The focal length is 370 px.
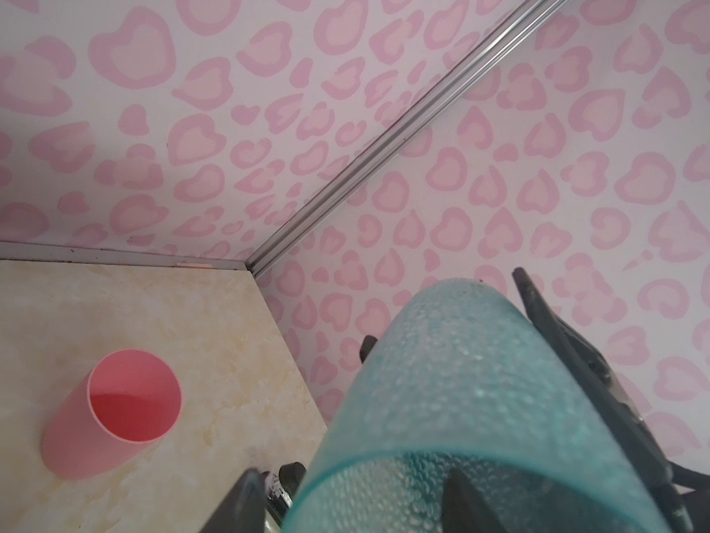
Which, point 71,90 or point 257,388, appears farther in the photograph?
point 257,388

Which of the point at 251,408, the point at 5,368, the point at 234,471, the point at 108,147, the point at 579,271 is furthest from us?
the point at 579,271

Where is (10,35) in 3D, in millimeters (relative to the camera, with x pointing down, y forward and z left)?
(-161, 274, 257)

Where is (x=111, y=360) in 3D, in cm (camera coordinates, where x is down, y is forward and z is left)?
(7.6, 30.9, 20.9)

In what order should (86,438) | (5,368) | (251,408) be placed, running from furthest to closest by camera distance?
(251,408), (5,368), (86,438)

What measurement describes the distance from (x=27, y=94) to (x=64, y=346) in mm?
225

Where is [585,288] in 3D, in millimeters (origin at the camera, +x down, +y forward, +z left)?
(33, 570, -355)

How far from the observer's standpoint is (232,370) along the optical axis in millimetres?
544

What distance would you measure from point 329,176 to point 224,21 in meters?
0.34

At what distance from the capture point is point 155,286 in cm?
51.7

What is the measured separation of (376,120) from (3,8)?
463 mm

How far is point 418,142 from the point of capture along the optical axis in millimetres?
671

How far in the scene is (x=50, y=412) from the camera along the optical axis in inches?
13.12

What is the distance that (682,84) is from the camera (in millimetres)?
532

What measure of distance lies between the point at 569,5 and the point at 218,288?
2.302 feet

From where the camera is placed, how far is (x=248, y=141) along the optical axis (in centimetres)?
49.7

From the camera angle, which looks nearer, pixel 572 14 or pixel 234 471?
pixel 234 471

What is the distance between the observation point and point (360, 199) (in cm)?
71.1

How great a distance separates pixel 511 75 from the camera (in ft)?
2.02

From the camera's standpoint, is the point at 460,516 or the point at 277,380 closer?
the point at 460,516

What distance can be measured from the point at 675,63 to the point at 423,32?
1.185 feet

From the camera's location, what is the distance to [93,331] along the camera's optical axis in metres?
0.41

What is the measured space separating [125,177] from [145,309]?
160 millimetres
